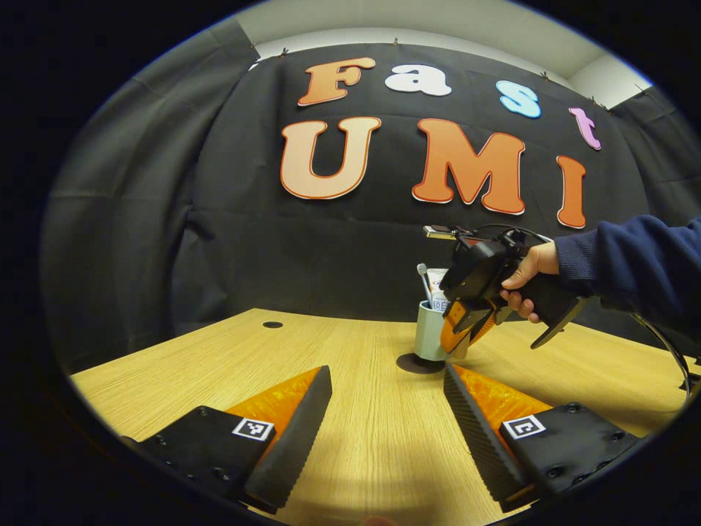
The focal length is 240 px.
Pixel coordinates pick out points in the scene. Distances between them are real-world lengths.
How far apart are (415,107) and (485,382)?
32.22 inches

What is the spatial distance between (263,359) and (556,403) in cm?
53.4

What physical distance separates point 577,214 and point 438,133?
2.050 ft

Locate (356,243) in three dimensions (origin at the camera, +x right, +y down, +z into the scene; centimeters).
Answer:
(1.7, -6.3, 67.2)

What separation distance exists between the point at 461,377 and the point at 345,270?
586 millimetres

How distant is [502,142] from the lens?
54.2 cm

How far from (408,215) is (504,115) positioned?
576 millimetres

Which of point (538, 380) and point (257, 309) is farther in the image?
point (257, 309)

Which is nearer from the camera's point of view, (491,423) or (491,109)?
(491,423)

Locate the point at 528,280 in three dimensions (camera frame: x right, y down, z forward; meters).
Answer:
(0.197, 0.021, 0.205)

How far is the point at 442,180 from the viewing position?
0.601 metres

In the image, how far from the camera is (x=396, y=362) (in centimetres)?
42.4

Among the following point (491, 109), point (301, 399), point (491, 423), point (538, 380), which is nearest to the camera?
point (491, 423)

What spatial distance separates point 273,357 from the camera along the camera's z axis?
42.5 cm

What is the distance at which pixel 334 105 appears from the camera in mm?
614

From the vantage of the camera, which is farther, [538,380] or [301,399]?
[538,380]

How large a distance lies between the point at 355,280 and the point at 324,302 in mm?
125

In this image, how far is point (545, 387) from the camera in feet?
0.786

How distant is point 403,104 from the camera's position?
58.0 cm

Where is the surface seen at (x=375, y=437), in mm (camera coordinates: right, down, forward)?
(19, 235, 202)

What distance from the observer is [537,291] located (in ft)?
0.646

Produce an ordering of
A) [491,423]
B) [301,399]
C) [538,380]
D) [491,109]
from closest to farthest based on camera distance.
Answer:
[491,423] → [301,399] → [538,380] → [491,109]

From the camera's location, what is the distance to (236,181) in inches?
25.70
